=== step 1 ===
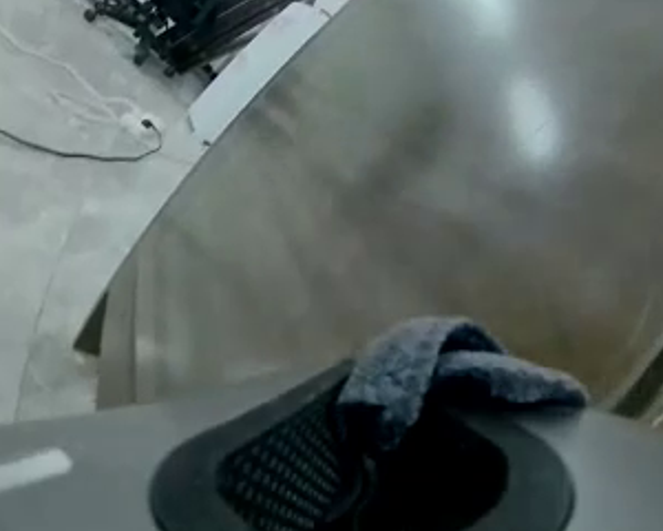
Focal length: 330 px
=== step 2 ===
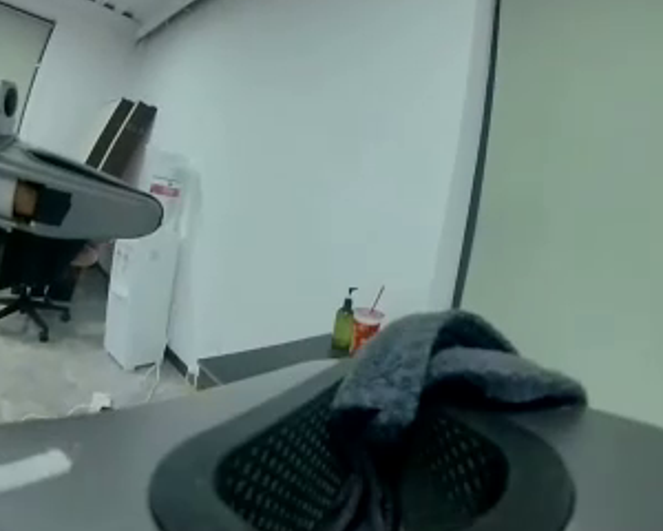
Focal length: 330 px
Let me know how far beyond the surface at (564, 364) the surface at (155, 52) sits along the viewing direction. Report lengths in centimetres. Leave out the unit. 170.0
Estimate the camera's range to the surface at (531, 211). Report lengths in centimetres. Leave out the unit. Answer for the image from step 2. 91.3
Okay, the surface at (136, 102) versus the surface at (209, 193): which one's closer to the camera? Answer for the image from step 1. surface at (209, 193)
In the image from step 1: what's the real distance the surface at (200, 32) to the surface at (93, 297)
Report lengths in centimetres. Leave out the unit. 221.9
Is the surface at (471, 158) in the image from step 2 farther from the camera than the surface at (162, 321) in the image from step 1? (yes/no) Yes.
